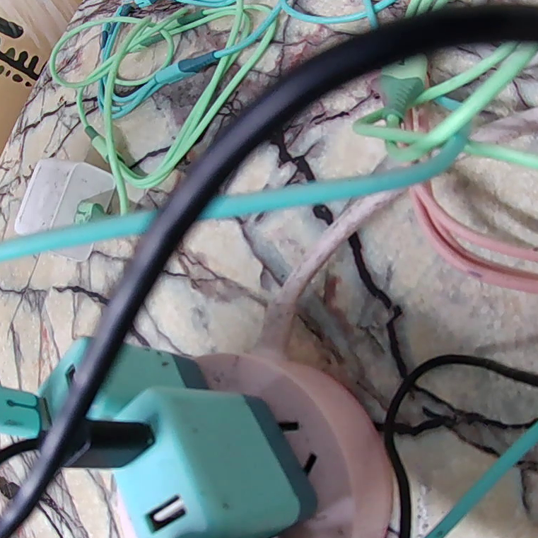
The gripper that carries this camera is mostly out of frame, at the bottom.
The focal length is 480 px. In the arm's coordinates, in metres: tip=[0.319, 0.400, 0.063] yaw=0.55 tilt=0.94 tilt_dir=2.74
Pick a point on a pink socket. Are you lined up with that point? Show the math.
Pink socket: at (338, 435)
Where the gripper would land, going straight down: (229, 528)
Error right in the picture ≈ 0.007 m
Error up in the picture ≈ 0.017 m
Picture right, in the arm's axes = (cos(yaw), sin(yaw)) = (cos(0.55), sin(0.55)) = (0.853, 0.523)
Picture up, in the arm's axes = (-sin(yaw), cos(yaw)) = (-0.523, 0.853)
Move = error right × picture right + error up × picture up = 0.007 × (0.853, 0.523) + 0.017 × (-0.523, 0.853) = (-0.003, 0.018) m
Goal = tip + move = (0.319, 0.400) + (-0.003, 0.018) = (0.316, 0.418) m
Distance to move = √((-0.003)² + 0.018²) = 0.018 m
Lined up (within 0.02 m)? 0.018 < 0.02, so yes
